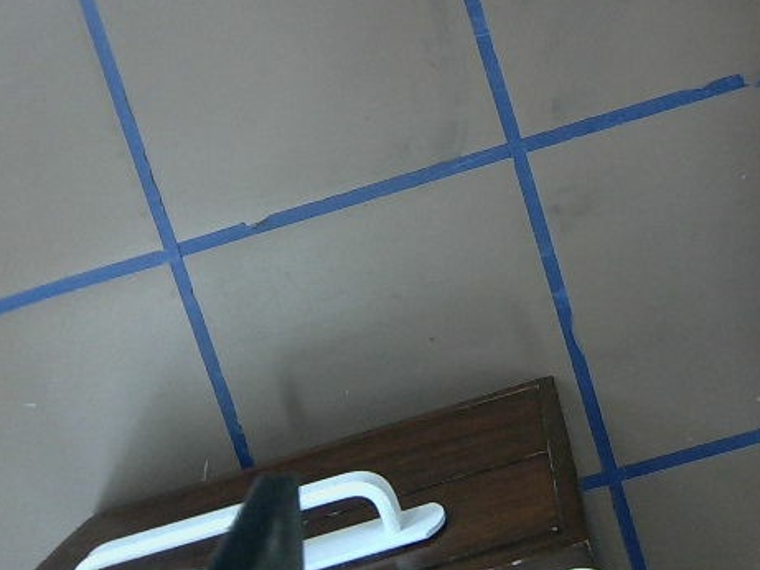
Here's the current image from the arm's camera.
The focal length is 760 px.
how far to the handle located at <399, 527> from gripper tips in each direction Left by 1.9 in / down by 4.5 in / forward by 7.8 in.
